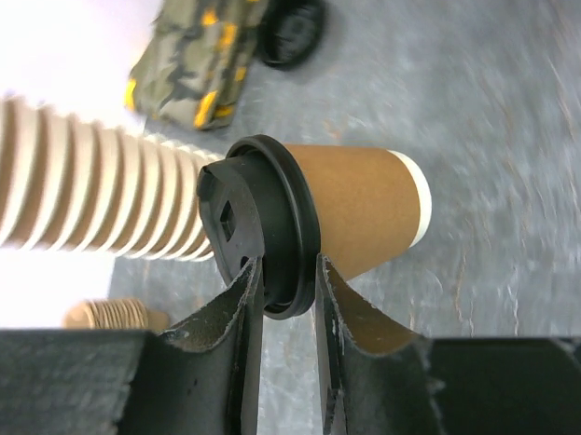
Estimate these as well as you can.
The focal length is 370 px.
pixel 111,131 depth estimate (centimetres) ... 22.1
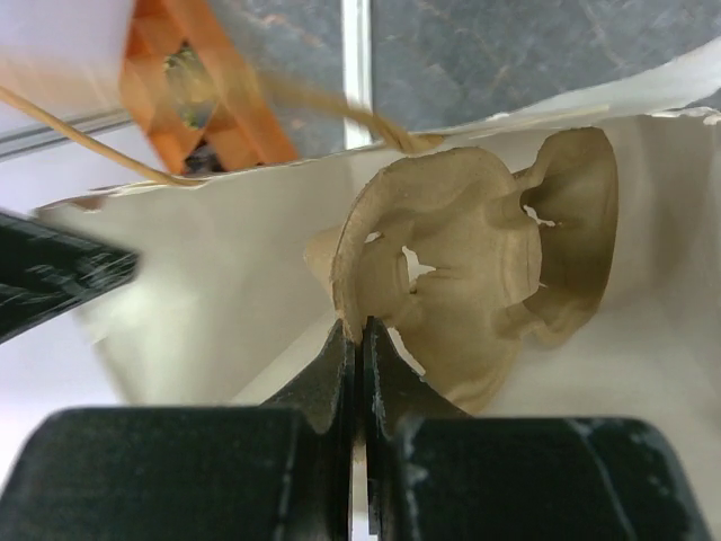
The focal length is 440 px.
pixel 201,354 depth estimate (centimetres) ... 20.2
